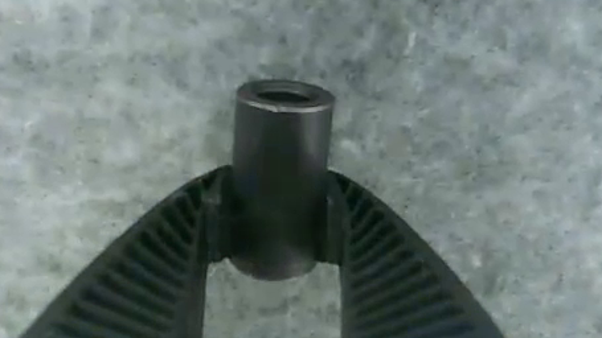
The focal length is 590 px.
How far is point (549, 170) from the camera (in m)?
0.138
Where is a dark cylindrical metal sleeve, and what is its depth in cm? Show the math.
Location: (282, 116)
Edges: (232, 176), (325, 184)
Span in the image = √((325 − 232)² + (184 − 176)²) = 93 px
True span ≈ 1.8 cm
Depth = focal length × true span / span in the image = 590 × 1.8 / 93 = 11.4 cm
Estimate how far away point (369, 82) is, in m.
0.133
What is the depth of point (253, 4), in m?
0.129
